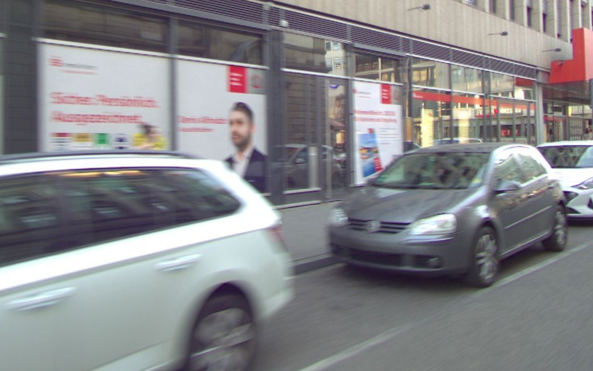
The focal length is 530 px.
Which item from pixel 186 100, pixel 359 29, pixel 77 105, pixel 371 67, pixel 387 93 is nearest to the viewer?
pixel 77 105

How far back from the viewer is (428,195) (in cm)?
609

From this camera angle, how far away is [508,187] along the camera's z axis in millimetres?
6404

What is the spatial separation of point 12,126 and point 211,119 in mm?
3575

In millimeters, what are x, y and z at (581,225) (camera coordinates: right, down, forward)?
(4796, 607, 10096)

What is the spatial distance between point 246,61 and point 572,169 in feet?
20.3

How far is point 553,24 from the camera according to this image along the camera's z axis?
75.6 feet

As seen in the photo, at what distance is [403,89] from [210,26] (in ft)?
19.5

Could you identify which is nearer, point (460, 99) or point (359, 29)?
point (359, 29)

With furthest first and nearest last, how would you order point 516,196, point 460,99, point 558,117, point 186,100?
point 558,117
point 460,99
point 186,100
point 516,196

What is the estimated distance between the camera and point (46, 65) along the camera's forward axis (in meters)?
6.82

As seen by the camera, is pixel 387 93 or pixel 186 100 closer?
pixel 186 100

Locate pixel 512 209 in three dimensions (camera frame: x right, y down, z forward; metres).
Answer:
(2.35, 0.23, 6.41)

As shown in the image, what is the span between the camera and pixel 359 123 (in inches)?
499

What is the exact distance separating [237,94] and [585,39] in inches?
692

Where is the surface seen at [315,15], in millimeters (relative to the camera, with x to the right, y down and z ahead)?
(404, -3525, 11286)

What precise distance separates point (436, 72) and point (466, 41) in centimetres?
120

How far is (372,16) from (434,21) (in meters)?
3.01

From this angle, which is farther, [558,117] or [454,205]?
[558,117]

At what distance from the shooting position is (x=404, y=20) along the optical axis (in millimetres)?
13838

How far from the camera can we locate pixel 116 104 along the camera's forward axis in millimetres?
7734

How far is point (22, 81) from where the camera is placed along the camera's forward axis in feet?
21.6

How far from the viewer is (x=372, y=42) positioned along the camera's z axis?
42.1 feet
